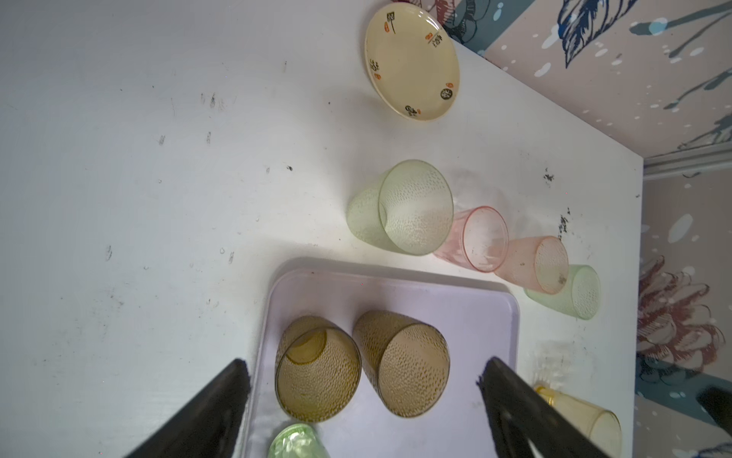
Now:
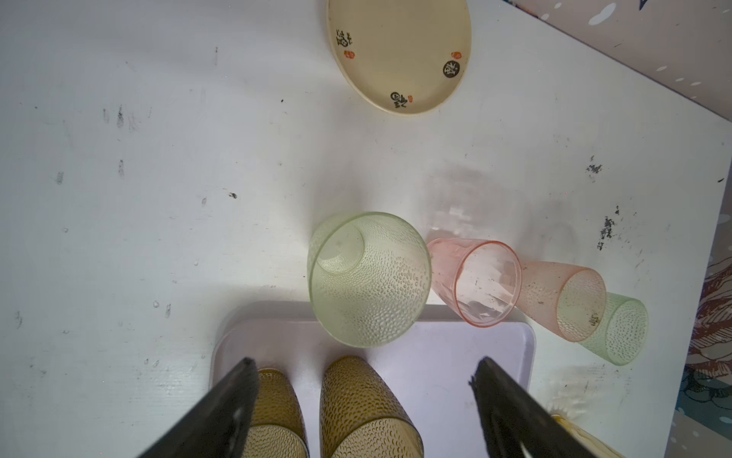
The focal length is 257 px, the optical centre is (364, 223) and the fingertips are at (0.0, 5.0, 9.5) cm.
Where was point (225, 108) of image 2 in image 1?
[288, 103]
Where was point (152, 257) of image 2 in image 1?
[223, 210]
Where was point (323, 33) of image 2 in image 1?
[361, 61]
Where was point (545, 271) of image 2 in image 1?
[523, 243]
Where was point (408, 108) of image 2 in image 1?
[418, 116]
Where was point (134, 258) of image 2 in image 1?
[209, 210]
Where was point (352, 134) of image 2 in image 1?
[378, 132]
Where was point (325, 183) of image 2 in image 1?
[358, 166]
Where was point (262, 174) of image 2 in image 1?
[312, 155]
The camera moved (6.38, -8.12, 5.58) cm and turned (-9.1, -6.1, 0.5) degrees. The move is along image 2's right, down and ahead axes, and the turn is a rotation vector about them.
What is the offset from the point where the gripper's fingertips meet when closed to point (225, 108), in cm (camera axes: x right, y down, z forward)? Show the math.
Same point in image 1: (288, 103)
Lens distortion: small
Without the rotation = (288, 103) rotated by (9.1, 6.1, -0.5) degrees = (310, 54)
Parallax in x = 310 − 225 = 85 px
Pixels from centre = 310 − 364 = -54 px
Depth = (focal length × move right − pixels from centre × move ahead) ÷ parallax = (257 × 6.38 − (-54) × 5.58) ÷ 85 = (1639.66 − (-301.32)) ÷ 85 = 1940.98 ÷ 85 = 22.8 cm
Right of the camera ≈ -12.3 cm
Down from the camera ≈ -9.6 cm
From the fingertips = (right, down, depth) − fingertips = (-12.3, -9.6, 22.8) − (0.0, 5.0, 9.5) = (-12.3, -14.6, 13.3) cm
Between the fingers? no
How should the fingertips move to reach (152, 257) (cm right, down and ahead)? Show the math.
Same point in image 1: (223, 210)
Lens distortion: small
Without the rotation = (223, 210) rotated by (9.1, 6.1, -0.5) degrees = (254, 171)
Parallax in x = 254 − 152 = 102 px
Pixels from centre = 254 − 364 = -110 px
Depth = (focal length × move right − pixels from centre × move ahead) ÷ parallax = (257 × 6.38 − (-110) × 5.58) ÷ 102 = (1639.66 − (-613.8)) ÷ 102 = 2253.46 ÷ 102 = 22.1 cm
Right of the camera ≈ -18.2 cm
Down from the camera ≈ 2.7 cm
From the fingertips = (right, down, depth) − fingertips = (-18.2, 2.7, 22.1) − (0.0, 5.0, 9.5) = (-18.2, -2.3, 12.6) cm
Between the fingers? no
